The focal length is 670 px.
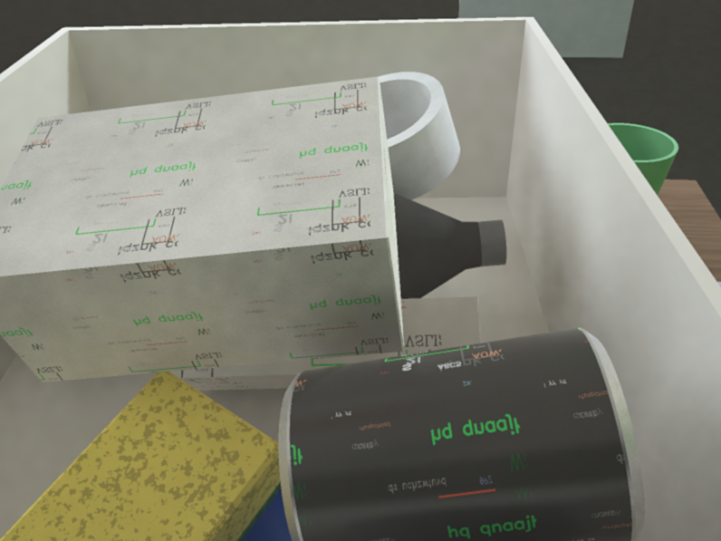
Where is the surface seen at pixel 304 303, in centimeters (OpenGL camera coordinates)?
(-2.1, -1.2, -25.6)

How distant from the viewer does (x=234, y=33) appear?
56.6 cm

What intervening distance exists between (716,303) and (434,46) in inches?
15.25

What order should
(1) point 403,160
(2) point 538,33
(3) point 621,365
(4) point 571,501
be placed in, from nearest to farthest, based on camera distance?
(4) point 571,501
(3) point 621,365
(1) point 403,160
(2) point 538,33

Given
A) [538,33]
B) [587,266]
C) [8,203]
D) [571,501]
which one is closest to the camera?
[571,501]

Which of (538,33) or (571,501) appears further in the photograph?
(538,33)

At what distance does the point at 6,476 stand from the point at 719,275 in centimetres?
53.4

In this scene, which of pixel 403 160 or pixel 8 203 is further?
pixel 403 160

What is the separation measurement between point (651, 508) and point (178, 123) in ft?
0.894

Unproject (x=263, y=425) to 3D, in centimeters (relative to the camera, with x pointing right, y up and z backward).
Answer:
(-6.2, -9.8, -42.2)

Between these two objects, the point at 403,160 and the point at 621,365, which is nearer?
the point at 621,365

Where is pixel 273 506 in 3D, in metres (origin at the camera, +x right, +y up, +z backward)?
(-0.039, -0.105, -0.299)

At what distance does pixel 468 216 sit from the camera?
62.3 cm

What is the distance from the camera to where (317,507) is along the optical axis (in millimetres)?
208

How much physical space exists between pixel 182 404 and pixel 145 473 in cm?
3.1

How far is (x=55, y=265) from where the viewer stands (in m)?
0.243

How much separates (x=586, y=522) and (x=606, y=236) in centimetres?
19.5

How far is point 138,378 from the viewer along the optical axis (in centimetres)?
46.0

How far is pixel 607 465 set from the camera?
196 mm

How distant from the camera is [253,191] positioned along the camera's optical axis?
0.256 m

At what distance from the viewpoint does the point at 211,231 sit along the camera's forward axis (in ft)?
0.800

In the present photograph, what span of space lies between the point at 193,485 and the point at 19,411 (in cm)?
23.9

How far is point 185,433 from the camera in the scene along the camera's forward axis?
272 millimetres
